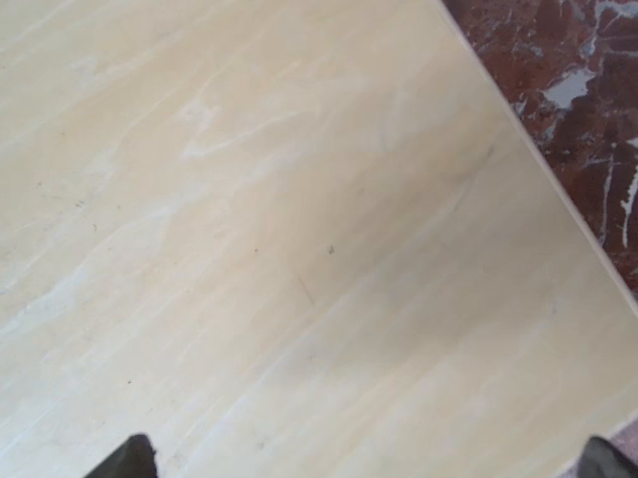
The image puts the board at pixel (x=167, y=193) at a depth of 17.6 centimetres.
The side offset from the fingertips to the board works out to 8.2 centimetres to the left.
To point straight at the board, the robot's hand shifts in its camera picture up.
